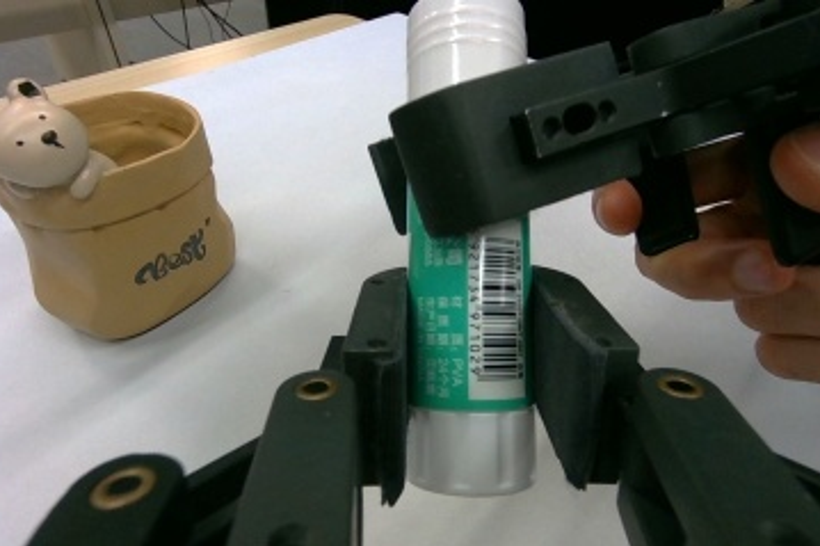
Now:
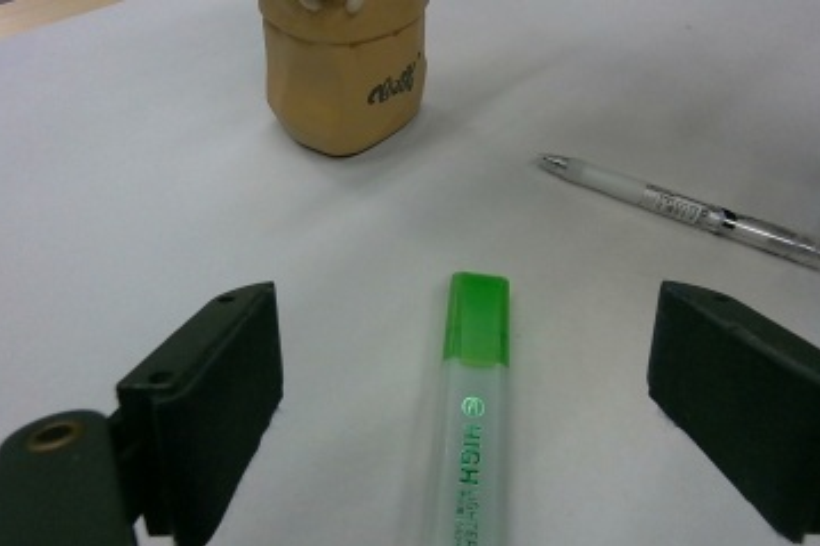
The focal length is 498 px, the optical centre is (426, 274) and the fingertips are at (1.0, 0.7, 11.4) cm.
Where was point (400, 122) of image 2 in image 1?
[197, 292]
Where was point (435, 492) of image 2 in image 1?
out of view
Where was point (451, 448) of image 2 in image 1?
out of view
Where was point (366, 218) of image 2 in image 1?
[130, 423]
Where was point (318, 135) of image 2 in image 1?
[82, 322]
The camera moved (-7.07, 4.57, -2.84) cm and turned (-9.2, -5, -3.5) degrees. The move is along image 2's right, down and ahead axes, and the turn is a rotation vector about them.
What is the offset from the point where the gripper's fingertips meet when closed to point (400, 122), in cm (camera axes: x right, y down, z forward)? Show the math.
Same point in image 1: (197, 292)
Lens distortion: small
Corrected for the turn = (197, 292) rotated by (9.2, 5, 3.5) degrees = (248, 200)
Disparity in x = 248 - 400 = -152 px
Pixels from centre = 248 - 426 = -178 px
Depth = (focal length * move right - pixels from centre * move ahead) / disparity = (498 * (-7.07) - (-178) * (-2.84)) / (-152) = (-3520.86 - 505.52) / (-152) = -4026.38 / (-152) = 26.5 cm
Right of the camera = (x - centre x) * depth / focal length = (400 - 426) * 26.5 / 498 = -1.4 cm
Down from the camera = (y - centre y) * depth / focal length = (122 - 274) * 26.5 / 498 = -8.1 cm
From the fingertips = (right, down, depth) - fingertips = (-1.4, -8.1, 26.5) - (1.0, 0.7, 11.4) = (-2.4, -8.8, 15.1) cm
Is that point where the fingertips would close? no
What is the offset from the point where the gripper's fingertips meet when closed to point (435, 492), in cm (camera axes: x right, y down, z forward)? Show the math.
Same point in image 1: out of view, so can't triangulate
Estimated depth ≈ 15.4 cm
Right of the camera = (x - centre x) * depth / focal length = (435 - 426) * 15.4 / 498 = 0.3 cm
Down from the camera = (y - centre y) * depth / focal length = (492 - 274) * 15.4 / 498 = 6.7 cm
From the fingertips = (right, down, depth) - fingertips = (0.3, 6.7, 15.4) - (1.0, 0.7, 11.4) = (-0.7, 6.0, 4.0) cm
Is that point where the fingertips would close? no
